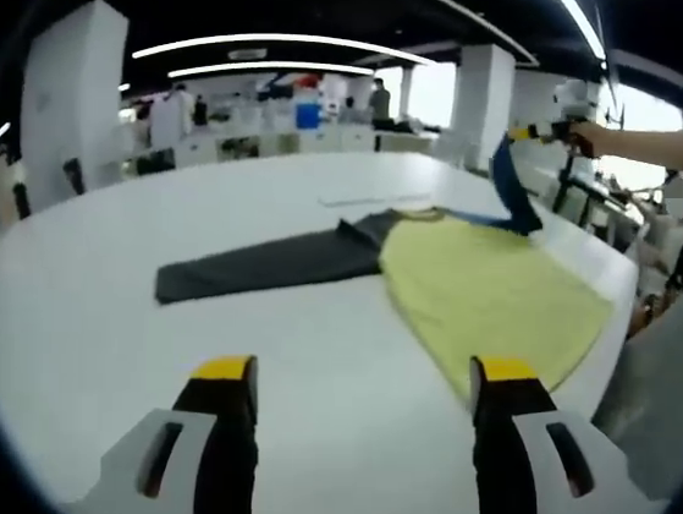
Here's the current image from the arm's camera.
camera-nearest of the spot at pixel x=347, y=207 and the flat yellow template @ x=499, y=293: The flat yellow template @ x=499, y=293
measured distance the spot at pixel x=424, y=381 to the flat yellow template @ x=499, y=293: 0.187m
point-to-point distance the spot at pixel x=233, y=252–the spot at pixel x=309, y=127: 2.372m
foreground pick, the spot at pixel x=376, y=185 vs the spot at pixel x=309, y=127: The spot at pixel x=376, y=185
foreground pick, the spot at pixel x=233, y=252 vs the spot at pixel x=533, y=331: The spot at pixel x=533, y=331
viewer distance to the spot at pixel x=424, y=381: 0.204m
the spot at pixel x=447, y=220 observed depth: 0.508m
